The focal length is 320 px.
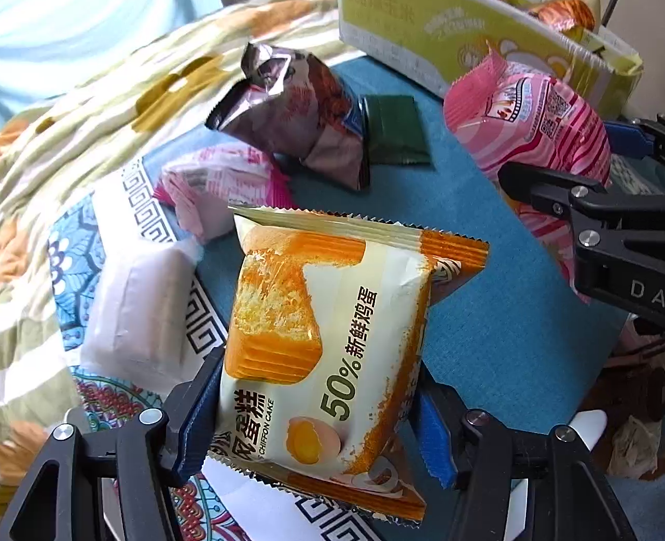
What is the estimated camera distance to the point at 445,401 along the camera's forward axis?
3.37 inches

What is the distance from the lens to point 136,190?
0.258 m

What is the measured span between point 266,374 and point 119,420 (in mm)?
174

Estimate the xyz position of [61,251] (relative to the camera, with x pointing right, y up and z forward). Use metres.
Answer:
(-0.266, 0.020, 0.231)

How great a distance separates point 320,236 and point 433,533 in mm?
183

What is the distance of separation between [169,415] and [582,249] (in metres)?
0.135

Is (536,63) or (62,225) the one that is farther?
(62,225)

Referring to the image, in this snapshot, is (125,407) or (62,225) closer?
(125,407)

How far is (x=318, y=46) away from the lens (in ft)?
2.254

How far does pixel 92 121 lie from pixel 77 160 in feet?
0.397

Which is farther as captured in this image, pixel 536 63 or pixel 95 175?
pixel 95 175

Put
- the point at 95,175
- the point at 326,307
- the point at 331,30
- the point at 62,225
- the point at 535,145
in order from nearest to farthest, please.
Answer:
the point at 326,307 → the point at 535,145 → the point at 62,225 → the point at 95,175 → the point at 331,30

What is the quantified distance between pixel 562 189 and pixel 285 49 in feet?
0.696

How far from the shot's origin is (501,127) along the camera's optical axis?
117mm

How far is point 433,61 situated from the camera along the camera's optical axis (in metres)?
0.254

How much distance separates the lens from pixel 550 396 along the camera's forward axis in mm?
167

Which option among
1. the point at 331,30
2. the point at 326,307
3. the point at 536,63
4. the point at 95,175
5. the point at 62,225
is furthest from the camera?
the point at 331,30

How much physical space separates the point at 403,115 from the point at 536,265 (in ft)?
0.593

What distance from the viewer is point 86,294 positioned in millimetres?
213

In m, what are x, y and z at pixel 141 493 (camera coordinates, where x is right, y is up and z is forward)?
(-0.039, -0.046, 0.045)

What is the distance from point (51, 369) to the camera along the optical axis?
0.581 ft

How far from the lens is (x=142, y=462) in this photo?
0.053m

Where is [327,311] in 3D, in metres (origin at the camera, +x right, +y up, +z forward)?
(-0.001, -0.011, 0.088)
